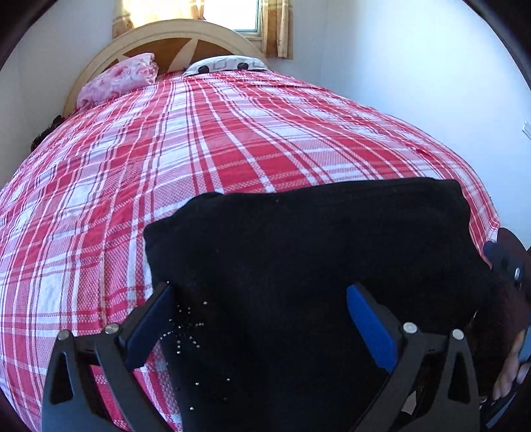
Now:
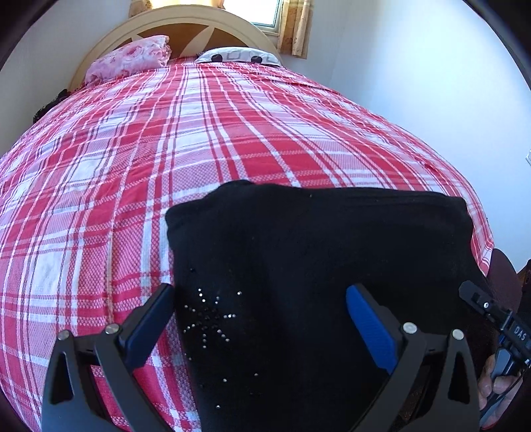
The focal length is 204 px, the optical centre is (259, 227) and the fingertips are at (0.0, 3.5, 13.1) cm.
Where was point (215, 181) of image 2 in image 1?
[191, 195]
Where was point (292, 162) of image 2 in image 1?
[268, 166]
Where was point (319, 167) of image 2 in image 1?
[296, 167]
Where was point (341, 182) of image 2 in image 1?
[318, 180]
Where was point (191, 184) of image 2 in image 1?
[170, 201]
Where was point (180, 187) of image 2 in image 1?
[160, 205]
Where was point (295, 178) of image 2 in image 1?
[269, 182]
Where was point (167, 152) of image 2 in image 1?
[151, 171]
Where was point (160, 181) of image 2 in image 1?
[143, 201]
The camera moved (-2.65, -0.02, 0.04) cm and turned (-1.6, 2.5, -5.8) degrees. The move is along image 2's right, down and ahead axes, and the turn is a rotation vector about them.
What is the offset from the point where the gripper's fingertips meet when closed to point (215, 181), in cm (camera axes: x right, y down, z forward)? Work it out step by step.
In image 1: (191, 195)
Lens distortion: small
Without the rotation = (191, 195) rotated by (1.6, -2.5, 5.8) degrees = (185, 181)
Disparity in x = 185 - 215 = -30 px
Pixels from centre = 185 - 259 = -74 px
Depth = (focal length * move right - pixels from centre * move ahead) / disparity = (204 * (-2.65) - (-74) * 0.04) / (-30) = (-540.6 - (-2.96)) / (-30) = -537.64 / (-30) = 17.9 cm
Right of the camera: about -4.0 cm
Down from the camera: about -4.1 cm
Offset = (right, down, depth) - fingertips = (-4.0, -4.1, 17.9) - (0.0, 3.5, 13.1) = (-4.0, -7.6, 4.8) cm
Would closing now pinch that exact spot? no
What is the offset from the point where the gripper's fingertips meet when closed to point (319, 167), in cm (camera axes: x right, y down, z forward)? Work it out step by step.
In image 1: (296, 167)
Lens distortion: too large to triangulate
Depth by eye: about 19.1 cm
Right of the camera: about 6.0 cm
Down from the camera: about -6.0 cm
Offset = (right, down, depth) - fingertips = (6.0, -6.0, 19.1) - (0.0, 3.5, 13.1) = (6.0, -9.5, 6.0) cm
Would closing now pinch that exact spot? no
